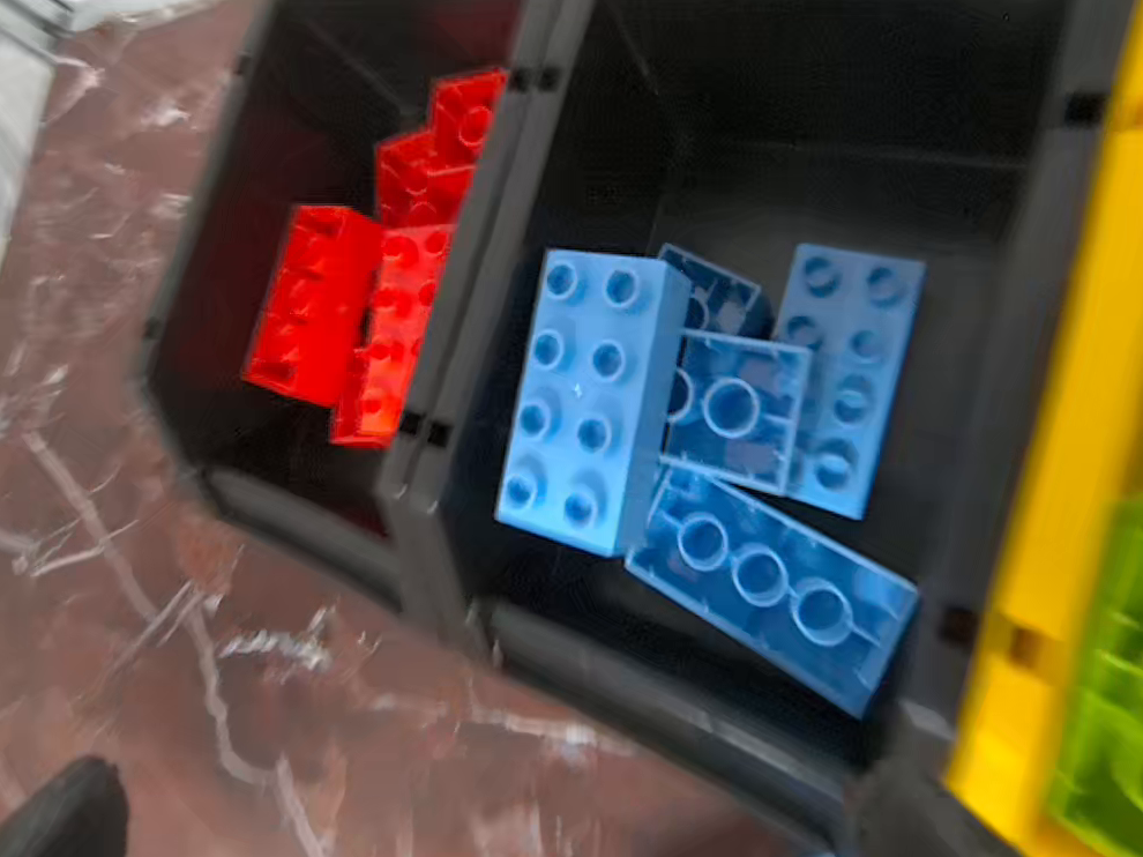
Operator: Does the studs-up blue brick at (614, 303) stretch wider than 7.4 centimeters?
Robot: Nope.
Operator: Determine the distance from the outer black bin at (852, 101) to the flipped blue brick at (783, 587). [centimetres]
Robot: 12.2 centimeters.
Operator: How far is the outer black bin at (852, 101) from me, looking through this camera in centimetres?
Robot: 21.0 centimeters.
